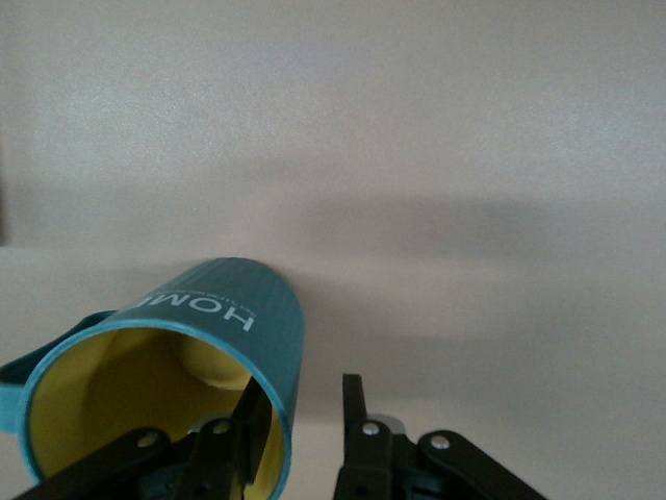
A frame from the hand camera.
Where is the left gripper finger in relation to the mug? The left gripper finger is at the open mouth of the mug, overlapping its rim.
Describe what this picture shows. A blue mug with a yellow inside and white lettering is on a plain pale surface, with two black gripper fingers at the bottom of the view.
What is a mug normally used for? A mug is normally used for drinking hot drinks such as coffee or tea.
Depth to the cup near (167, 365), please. 8.2 in
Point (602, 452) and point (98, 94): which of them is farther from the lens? point (602, 452)
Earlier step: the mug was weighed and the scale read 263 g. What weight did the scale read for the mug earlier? The scale read 263 g.
